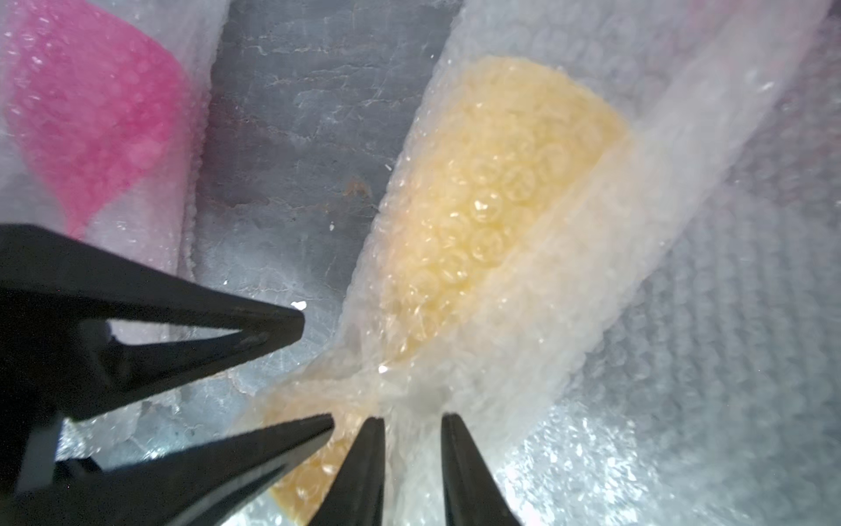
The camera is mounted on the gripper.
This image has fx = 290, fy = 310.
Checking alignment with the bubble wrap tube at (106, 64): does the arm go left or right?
left
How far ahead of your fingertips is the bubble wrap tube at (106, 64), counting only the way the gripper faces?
0.140 m
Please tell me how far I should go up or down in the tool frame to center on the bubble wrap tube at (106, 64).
up by 0.108 m
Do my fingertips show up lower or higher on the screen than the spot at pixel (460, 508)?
higher
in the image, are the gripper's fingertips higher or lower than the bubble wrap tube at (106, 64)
lower
